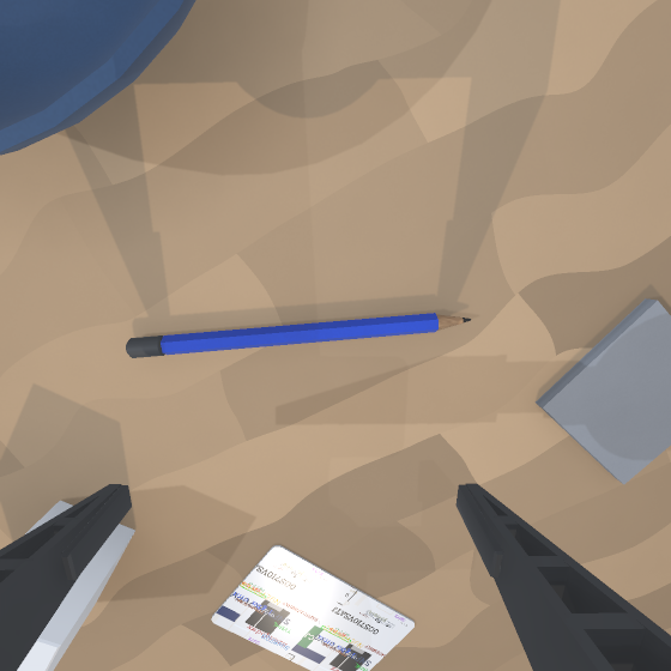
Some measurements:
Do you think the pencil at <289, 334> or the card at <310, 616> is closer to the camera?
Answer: That would be the pencil.
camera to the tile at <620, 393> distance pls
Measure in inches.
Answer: The tile at <620, 393> sits about 5.3 in away.
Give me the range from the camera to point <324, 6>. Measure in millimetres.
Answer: The camera is 101 mm from point <324, 6>.
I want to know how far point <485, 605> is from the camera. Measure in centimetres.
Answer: Roughly 16.5 cm from the viewpoint.
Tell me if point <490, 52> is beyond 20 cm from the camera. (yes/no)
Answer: No
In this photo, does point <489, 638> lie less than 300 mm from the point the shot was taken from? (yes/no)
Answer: Yes
